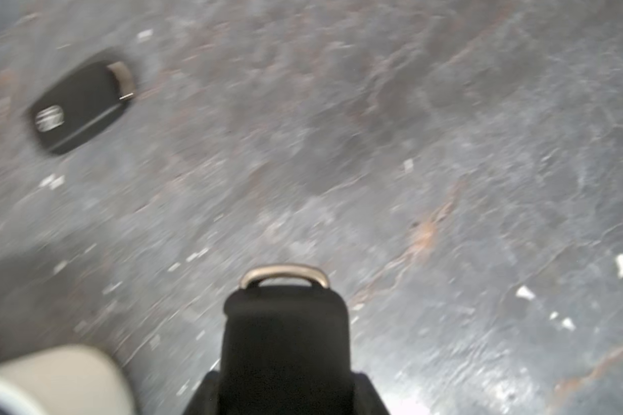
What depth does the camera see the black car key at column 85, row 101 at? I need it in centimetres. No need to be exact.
20
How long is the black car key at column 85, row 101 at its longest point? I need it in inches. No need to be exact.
3
